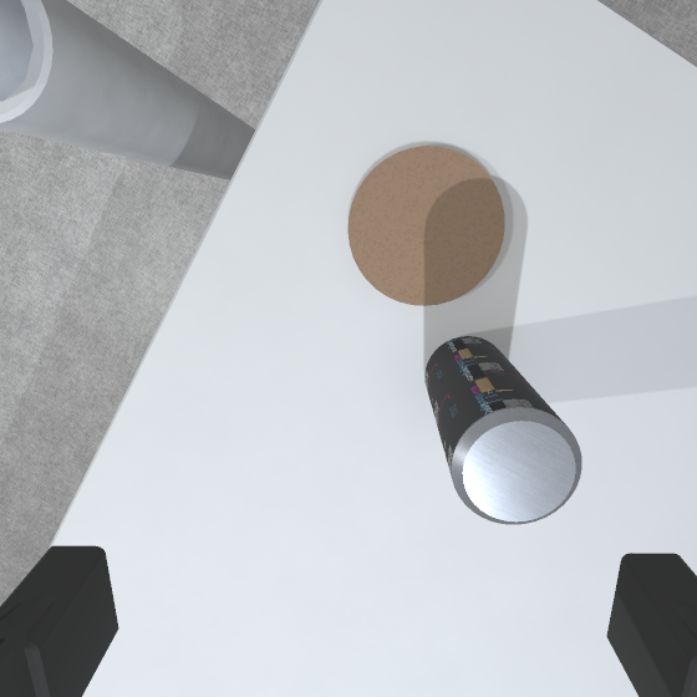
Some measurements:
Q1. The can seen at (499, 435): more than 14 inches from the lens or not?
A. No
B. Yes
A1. A

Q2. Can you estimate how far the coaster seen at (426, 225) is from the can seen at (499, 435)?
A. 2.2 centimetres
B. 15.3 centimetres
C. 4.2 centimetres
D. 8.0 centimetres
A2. B

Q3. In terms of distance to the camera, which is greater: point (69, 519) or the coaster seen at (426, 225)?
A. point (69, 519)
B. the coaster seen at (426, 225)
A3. A

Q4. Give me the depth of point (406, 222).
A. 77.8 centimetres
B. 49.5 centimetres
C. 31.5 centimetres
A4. C

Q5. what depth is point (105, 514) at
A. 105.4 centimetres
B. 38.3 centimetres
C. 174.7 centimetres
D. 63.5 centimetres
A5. B

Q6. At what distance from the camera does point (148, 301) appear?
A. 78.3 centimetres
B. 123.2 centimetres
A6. B

